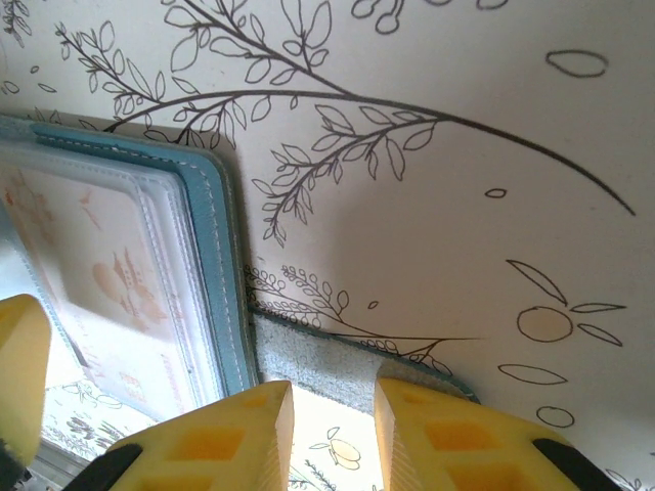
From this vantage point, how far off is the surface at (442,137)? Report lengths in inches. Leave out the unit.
2.4

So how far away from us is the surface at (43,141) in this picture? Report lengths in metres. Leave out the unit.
0.098

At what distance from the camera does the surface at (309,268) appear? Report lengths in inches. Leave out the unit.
3.4

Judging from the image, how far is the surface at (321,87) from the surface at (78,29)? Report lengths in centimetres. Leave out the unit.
5.6

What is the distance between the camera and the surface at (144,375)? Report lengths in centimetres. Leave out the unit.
12.7

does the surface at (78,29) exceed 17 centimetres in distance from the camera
no

